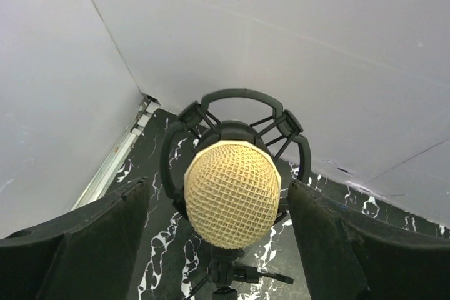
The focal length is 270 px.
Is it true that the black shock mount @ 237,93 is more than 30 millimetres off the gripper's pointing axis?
no

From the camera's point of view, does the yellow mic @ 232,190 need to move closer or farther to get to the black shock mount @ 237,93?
farther

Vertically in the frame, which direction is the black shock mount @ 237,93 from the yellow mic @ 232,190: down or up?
up

